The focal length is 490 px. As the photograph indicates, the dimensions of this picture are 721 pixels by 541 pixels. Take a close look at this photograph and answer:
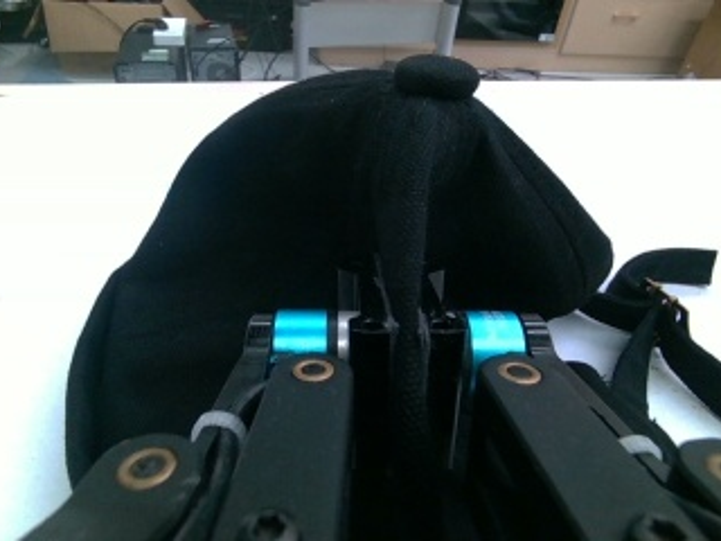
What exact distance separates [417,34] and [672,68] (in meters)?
1.819

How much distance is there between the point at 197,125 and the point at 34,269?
0.535ft

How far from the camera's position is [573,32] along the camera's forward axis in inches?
105.03

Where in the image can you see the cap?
(390, 226)

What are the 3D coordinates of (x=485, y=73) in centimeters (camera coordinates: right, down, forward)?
(67.0, -106.1, 265.8)

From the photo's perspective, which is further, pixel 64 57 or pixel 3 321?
pixel 64 57

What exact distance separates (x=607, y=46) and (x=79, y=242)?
316.3 centimetres

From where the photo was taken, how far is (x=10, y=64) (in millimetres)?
2200

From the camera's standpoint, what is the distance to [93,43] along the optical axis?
2.106m

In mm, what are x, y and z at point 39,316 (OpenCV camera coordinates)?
(-124, 18, 182)

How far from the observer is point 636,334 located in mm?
192

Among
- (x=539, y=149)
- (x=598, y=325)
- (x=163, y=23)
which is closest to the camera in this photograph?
(x=598, y=325)

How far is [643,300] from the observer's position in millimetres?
203

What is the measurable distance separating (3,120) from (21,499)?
286 millimetres

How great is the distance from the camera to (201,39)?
61.10 inches

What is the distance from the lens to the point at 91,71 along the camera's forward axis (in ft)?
7.098

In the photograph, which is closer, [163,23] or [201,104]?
[201,104]

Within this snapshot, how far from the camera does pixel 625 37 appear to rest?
2.711 m
